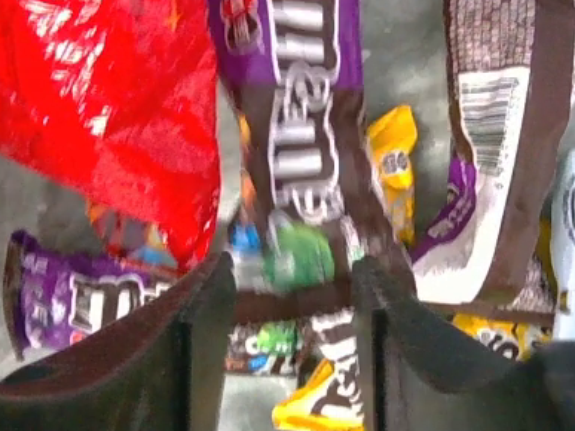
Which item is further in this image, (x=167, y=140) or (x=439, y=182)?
(x=439, y=182)

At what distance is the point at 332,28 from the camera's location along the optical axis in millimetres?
146

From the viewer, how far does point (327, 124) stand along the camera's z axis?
14.8 cm

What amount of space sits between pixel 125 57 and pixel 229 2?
0.034 meters

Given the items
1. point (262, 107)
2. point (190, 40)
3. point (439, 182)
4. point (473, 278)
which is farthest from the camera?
point (439, 182)

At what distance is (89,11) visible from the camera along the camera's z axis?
0.350 ft

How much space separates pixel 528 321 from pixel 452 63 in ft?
0.290

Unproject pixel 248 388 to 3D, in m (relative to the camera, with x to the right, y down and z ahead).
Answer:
(-0.016, 0.074, 0.254)

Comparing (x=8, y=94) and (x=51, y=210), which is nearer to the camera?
(x=8, y=94)

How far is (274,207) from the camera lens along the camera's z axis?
148 mm

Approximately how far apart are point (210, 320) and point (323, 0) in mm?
83

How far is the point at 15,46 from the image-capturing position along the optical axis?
11.3 centimetres

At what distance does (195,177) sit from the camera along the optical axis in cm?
14.1

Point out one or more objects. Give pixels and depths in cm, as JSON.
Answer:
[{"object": "chip bag", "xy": [9, 5], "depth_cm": 10.6}, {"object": "purple packet", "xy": [290, 64], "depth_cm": 14.4}]

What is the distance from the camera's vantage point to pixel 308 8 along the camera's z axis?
5.64 inches

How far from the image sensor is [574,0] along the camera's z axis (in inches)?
6.42

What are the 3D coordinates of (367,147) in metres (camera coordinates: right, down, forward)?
(0.021, -0.018, 0.154)

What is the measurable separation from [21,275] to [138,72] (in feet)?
0.417
